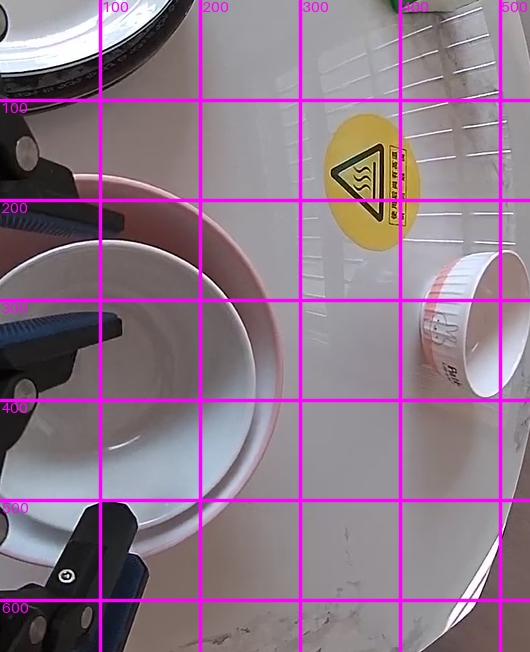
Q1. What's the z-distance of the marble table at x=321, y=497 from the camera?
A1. I'd say 32.7 cm.

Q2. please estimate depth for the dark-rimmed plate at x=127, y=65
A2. About 17.0 cm from the camera.

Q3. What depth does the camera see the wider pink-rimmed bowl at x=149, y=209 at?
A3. Approximately 13.8 cm.

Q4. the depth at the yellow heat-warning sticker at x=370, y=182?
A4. It's 29.6 cm away.

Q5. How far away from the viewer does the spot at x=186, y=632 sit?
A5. 29.0 cm.

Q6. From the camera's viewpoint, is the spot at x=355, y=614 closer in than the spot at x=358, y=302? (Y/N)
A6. N

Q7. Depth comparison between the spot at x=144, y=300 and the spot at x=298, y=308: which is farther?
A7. the spot at x=298, y=308

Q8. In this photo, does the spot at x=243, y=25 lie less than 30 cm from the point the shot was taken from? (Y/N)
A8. Y

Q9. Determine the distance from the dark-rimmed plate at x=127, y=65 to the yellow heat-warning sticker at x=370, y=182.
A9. roughly 18.8 cm

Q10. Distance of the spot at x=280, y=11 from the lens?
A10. About 23.6 cm from the camera.

